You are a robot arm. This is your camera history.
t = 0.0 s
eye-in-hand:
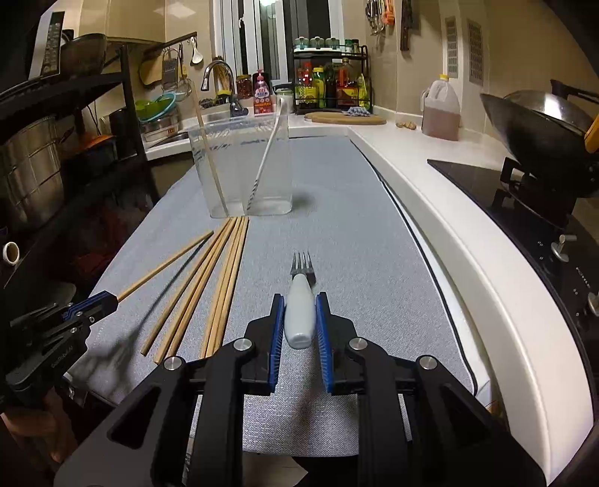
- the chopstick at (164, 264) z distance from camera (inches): 10.7
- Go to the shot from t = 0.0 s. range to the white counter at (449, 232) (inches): 8.4
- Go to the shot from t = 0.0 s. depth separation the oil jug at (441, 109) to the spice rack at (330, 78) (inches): 15.8
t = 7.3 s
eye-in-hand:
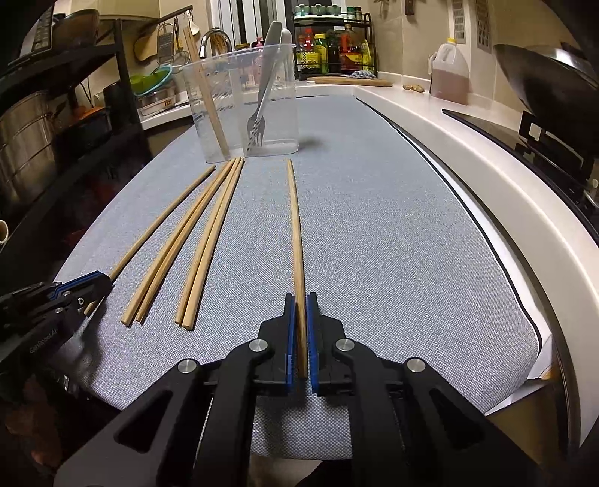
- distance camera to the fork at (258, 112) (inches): 10.5
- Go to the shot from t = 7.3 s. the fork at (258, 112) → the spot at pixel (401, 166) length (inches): 7.7
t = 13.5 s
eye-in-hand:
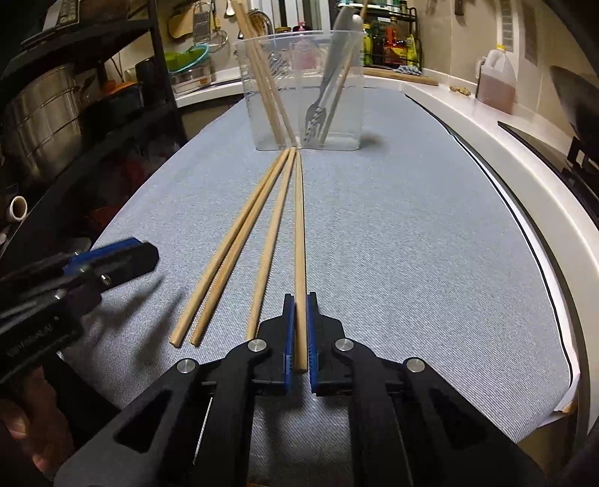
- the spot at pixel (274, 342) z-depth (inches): 3.3
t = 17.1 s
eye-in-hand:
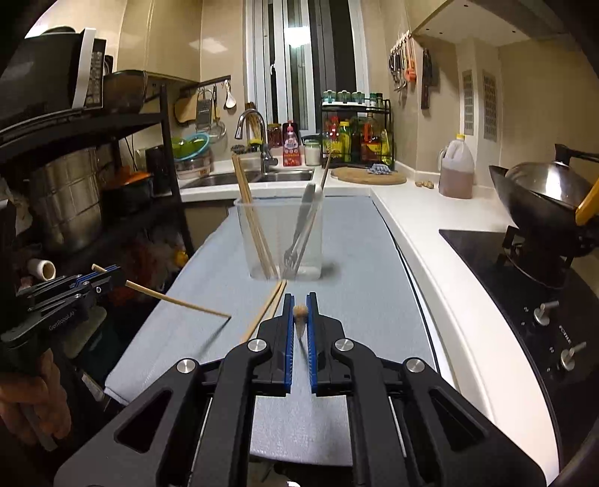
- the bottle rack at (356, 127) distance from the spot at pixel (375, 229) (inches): 33.1
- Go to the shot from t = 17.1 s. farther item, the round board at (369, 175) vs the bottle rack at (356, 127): bottle rack
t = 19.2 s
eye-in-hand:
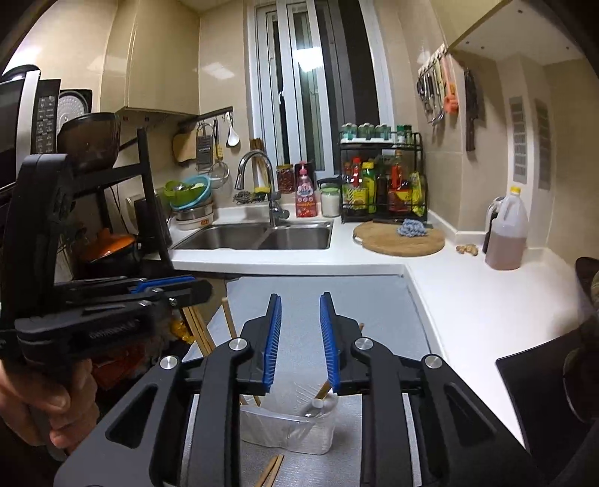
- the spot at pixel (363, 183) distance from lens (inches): 38.3
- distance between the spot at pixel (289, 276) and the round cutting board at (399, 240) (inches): 15.3
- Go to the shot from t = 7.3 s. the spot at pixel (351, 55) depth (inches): 31.6
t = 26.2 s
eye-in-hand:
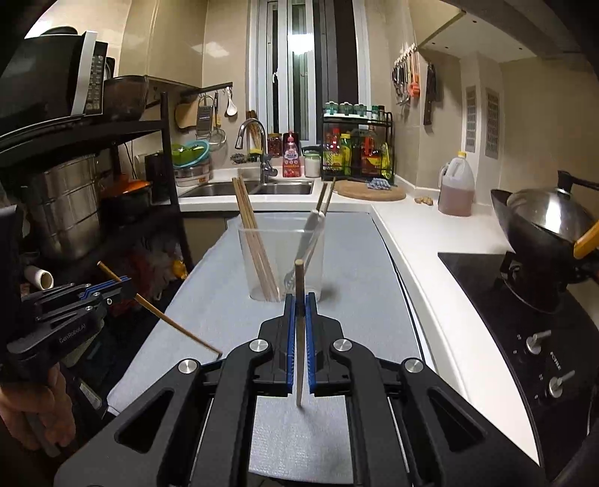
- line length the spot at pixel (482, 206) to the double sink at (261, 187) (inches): 43.2
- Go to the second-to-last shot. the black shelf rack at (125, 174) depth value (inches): 20.7
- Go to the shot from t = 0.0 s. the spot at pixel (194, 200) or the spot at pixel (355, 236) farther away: spot at pixel (194, 200)
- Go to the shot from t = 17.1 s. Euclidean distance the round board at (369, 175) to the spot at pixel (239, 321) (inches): 32.8
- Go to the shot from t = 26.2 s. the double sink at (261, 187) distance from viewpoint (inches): 47.7
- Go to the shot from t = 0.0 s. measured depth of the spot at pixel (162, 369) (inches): 2.4
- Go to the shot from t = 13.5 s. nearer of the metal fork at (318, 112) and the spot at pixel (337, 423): spot at pixel (337, 423)
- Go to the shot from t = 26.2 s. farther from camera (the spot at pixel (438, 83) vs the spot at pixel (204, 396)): spot at pixel (438, 83)
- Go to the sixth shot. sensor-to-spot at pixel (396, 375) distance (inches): 2.6
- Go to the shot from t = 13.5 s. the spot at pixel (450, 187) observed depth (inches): 7.9
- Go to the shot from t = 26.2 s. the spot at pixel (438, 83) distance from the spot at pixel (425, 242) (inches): 28.8
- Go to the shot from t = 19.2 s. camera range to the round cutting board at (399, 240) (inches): 28.8
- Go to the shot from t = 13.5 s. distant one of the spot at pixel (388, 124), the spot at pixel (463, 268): spot at pixel (388, 124)
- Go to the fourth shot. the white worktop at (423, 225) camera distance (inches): 19.8
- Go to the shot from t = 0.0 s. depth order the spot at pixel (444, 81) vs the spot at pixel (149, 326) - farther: spot at pixel (444, 81)
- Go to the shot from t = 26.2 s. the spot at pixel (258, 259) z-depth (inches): 16.2
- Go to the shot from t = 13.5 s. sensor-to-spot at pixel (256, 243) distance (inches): 6.6
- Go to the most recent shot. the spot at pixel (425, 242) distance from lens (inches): 20.8
